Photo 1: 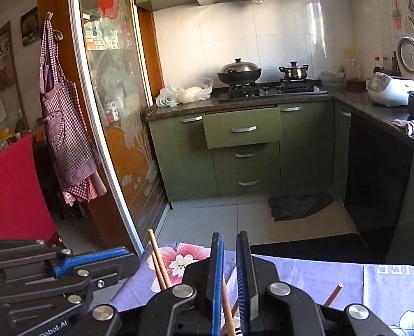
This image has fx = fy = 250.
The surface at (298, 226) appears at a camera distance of 5.1 ft.
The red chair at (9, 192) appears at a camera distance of 2.9 ft.
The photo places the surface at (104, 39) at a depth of 4.0 ft.
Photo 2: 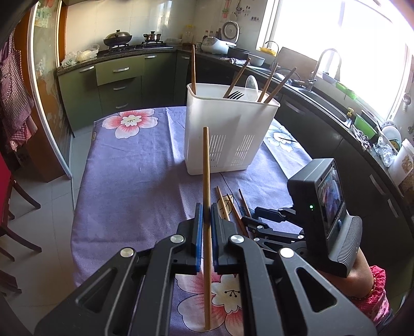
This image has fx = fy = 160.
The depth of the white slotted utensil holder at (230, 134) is 0.8 ft.
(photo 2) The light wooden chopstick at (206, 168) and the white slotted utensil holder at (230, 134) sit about 0.4 ft from each other.
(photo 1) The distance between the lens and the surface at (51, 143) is 3.6 ft.
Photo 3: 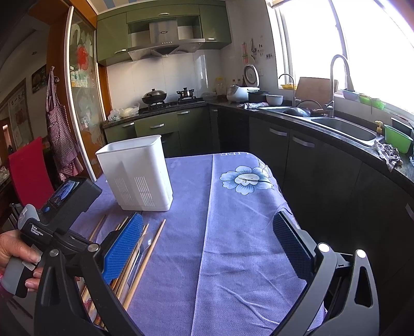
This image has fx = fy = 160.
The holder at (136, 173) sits 0.9 ft from the camera.
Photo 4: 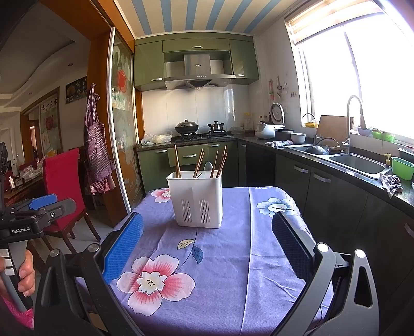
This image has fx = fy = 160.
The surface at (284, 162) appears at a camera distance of 3.4 ft.
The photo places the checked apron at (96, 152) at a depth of 3.8 ft.
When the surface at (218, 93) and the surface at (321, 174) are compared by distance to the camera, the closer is the surface at (321, 174).
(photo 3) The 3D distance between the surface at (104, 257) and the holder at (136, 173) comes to 0.8 ft.
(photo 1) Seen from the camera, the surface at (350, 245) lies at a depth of 4.2 ft.
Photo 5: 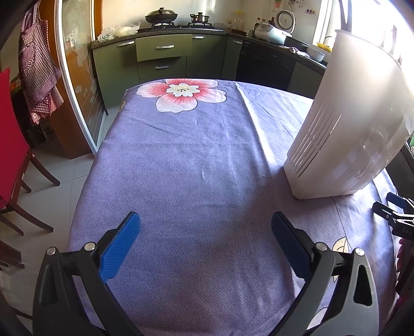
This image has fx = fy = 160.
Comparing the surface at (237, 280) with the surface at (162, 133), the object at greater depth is the surface at (162, 133).
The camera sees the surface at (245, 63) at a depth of 3.6 ft.
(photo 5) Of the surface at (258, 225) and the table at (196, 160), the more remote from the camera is the table at (196, 160).
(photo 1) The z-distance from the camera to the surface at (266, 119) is 4.9 ft.
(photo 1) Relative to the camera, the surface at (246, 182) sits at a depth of 6.0 ft.
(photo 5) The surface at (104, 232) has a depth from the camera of 0.4 ft.
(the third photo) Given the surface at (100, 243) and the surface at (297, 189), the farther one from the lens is the surface at (297, 189).
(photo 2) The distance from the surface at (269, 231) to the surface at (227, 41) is 5.4 ft.
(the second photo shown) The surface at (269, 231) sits 0.6 ft from the camera.
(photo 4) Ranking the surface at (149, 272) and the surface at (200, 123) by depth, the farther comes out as the surface at (200, 123).
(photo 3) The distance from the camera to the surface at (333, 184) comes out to 1.6 ft.
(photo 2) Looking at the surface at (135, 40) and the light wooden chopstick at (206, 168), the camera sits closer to the light wooden chopstick at (206, 168).
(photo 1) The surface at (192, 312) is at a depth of 0.2 ft.
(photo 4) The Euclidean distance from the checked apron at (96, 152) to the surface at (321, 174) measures 5.4 ft.
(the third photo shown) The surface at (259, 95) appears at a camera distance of 3.8 ft.
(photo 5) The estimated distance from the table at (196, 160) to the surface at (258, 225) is 0.3 ft.
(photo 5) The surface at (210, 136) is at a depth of 0.6 ft.
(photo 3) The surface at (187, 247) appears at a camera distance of 0.8 ft.
